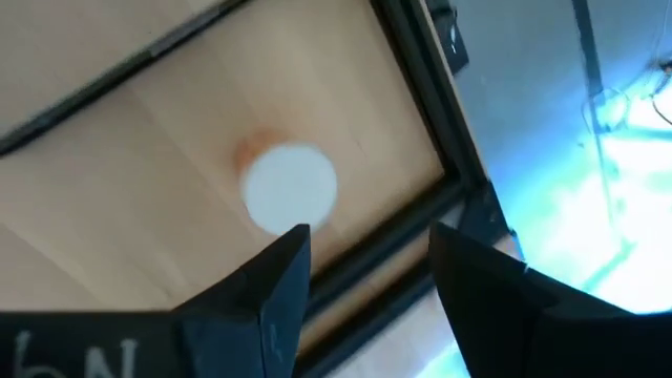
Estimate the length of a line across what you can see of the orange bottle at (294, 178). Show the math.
Actual span ≈ 4.3 cm
Edges: (241, 187), (335, 172)
Apparent span = √((335 - 241)² + (187 - 172)²) = 95 px
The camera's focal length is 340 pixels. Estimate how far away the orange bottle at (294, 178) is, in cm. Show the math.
Distance from the camera = focal length · actual span / apparent span = 340 · 4.3 / 95 = 15.4 cm
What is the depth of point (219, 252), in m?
0.23
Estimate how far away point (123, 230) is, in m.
0.20
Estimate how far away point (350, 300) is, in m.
0.27
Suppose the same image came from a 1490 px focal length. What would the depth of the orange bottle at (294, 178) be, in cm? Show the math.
Distance from the camera = focal length · actual span / apparent span = 1490 · 4.3 / 95 = 67.4 cm
